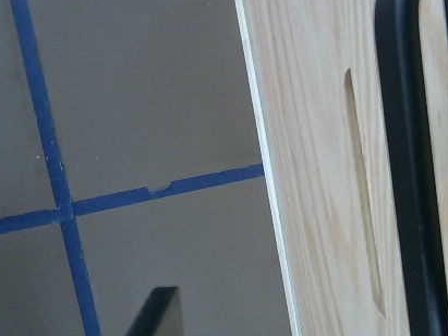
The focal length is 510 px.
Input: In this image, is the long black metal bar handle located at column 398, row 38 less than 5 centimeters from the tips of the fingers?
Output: no
